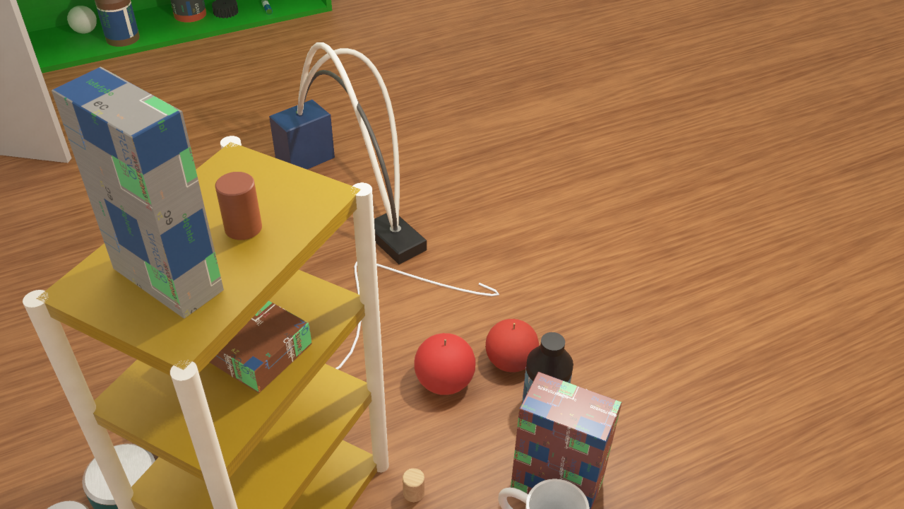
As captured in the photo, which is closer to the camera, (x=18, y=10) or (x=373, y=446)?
(x=373, y=446)

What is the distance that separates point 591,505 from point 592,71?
102.8 centimetres

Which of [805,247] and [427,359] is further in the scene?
[805,247]

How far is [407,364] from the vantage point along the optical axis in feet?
3.993

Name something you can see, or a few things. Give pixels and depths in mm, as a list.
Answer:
- cylinder (239, 205): 713 mm

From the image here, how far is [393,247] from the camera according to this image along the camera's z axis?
1.356 m

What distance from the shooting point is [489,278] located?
52.91 inches

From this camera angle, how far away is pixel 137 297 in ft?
2.258

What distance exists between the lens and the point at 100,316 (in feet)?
2.207

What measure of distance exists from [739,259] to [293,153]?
761 millimetres

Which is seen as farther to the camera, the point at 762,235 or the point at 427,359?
the point at 762,235

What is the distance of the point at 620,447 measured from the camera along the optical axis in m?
1.122

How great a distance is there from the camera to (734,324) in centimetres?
128.1

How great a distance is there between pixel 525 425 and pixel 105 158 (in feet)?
1.840

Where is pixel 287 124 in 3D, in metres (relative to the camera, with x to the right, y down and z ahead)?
(-0.279, -0.219, 1.471)

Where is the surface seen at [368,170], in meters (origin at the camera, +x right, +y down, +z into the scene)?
(-0.148, -0.148, 1.538)

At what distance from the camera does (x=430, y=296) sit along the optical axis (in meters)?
1.314

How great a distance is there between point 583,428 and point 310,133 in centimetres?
77.9
